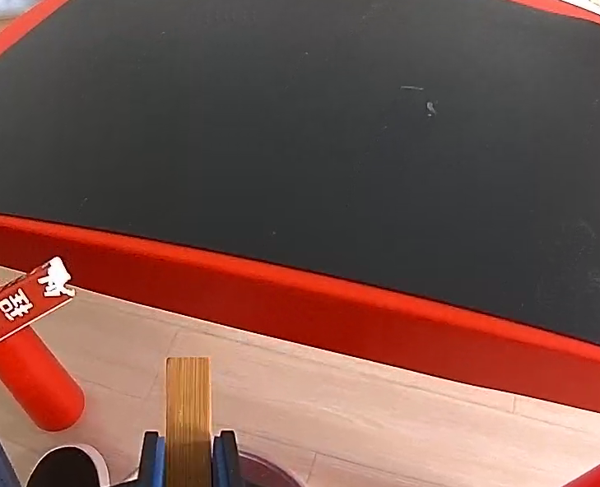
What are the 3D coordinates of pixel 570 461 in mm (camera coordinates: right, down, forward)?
(417, 289, 621)

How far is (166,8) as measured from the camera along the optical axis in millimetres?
443

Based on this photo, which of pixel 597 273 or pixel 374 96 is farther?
pixel 374 96

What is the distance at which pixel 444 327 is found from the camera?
8.53 inches

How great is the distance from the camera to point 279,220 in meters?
0.25

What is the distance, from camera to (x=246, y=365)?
71.0 cm

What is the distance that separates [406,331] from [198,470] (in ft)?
0.45

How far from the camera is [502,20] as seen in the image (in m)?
0.45

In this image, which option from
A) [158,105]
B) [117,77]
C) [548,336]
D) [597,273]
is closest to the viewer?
[548,336]

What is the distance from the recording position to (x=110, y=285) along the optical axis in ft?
0.85

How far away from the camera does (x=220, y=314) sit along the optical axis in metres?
0.25

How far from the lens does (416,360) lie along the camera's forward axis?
238mm

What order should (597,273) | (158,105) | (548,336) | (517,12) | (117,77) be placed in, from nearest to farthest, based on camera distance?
(548,336) → (597,273) → (158,105) → (117,77) → (517,12)

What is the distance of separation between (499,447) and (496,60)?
508 mm

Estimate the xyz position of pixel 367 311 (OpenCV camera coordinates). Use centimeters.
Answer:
(3.0, 2.9, 22.2)

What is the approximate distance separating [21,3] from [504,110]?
2.470ft

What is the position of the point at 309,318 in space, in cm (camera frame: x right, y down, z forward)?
(0.4, 3.5, 23.7)

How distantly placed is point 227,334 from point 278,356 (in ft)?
0.28

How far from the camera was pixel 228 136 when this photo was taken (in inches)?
11.68

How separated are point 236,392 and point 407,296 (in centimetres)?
51.5

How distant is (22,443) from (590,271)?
71.4 centimetres

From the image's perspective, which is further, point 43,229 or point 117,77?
point 117,77
